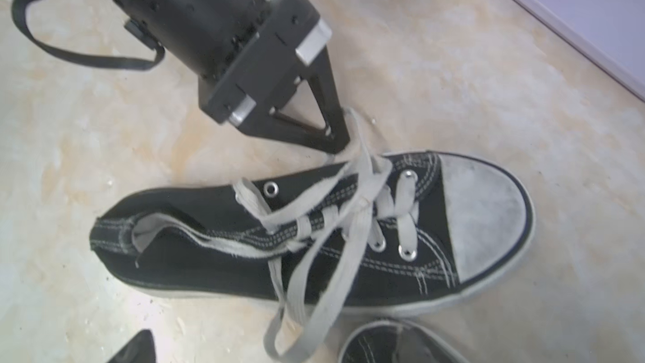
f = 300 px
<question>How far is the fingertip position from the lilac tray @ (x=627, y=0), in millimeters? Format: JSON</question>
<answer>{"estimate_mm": 354}</answer>
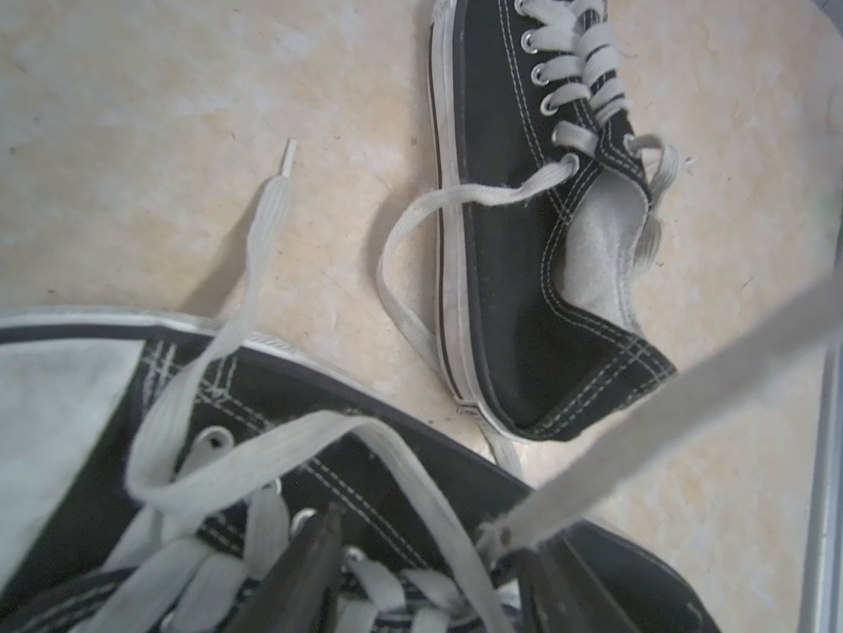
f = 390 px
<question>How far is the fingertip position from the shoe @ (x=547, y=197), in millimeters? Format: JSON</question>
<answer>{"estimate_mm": 123}</answer>
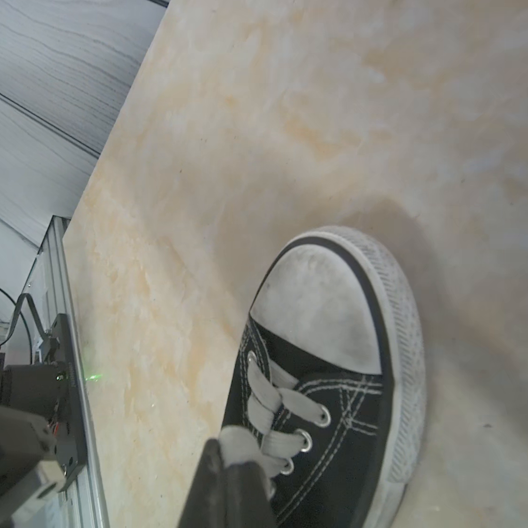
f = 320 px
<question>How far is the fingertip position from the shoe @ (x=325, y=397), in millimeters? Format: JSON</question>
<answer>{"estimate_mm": 58}</answer>
